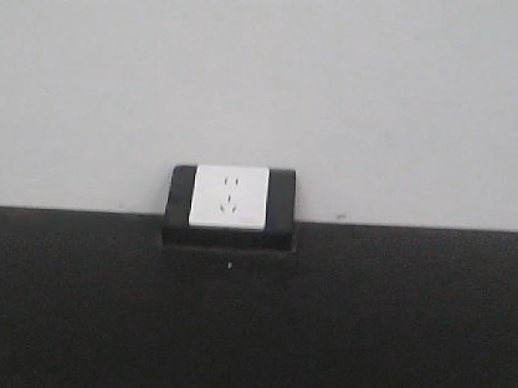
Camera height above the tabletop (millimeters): 311
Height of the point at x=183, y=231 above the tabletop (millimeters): 19
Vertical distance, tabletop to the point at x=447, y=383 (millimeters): 0
